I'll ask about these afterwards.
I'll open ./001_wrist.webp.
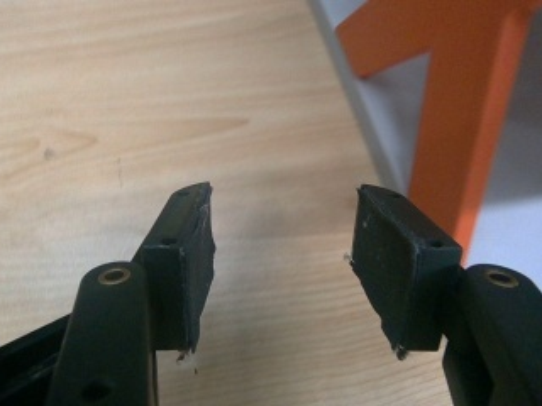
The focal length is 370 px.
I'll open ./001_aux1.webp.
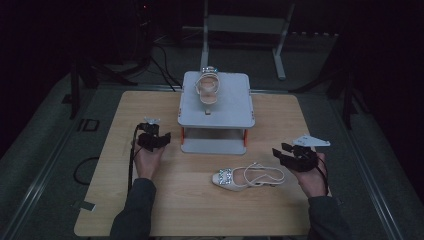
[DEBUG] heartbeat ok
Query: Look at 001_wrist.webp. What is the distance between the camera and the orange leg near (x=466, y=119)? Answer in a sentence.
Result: The range from the camera to the orange leg near (x=466, y=119) is 12.0 cm.
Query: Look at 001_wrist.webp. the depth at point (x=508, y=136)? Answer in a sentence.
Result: From the lens, point (x=508, y=136) is about 19.0 cm away.
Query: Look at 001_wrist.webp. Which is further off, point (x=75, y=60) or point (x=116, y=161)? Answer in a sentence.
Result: Of the pair point (x=75, y=60) and point (x=116, y=161), the one farther out is point (x=75, y=60).
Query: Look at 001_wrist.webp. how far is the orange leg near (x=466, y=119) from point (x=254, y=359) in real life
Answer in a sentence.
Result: The vector from point (x=254, y=359) to the orange leg near (x=466, y=119) has a length of 10.9 cm.
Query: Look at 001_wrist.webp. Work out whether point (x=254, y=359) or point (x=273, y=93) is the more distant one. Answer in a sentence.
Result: As for point (x=254, y=359) and point (x=273, y=93), the farther away is point (x=273, y=93).
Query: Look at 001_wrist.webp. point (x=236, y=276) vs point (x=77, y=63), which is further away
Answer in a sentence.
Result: Between point (x=236, y=276) and point (x=77, y=63), the one lying at greater depth is point (x=77, y=63).
